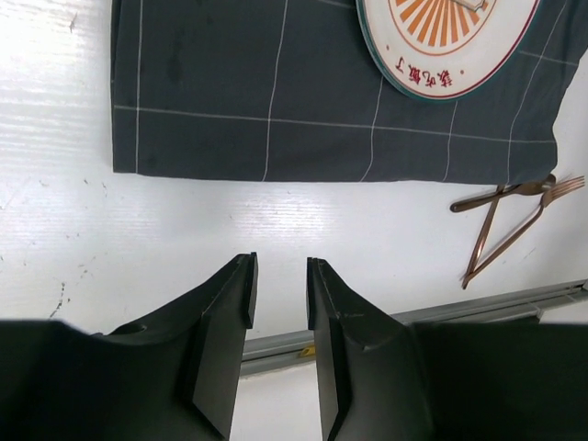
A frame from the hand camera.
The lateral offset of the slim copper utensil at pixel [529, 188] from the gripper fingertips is 30.6 cm right.
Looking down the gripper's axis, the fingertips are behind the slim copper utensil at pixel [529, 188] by 24.7 cm.
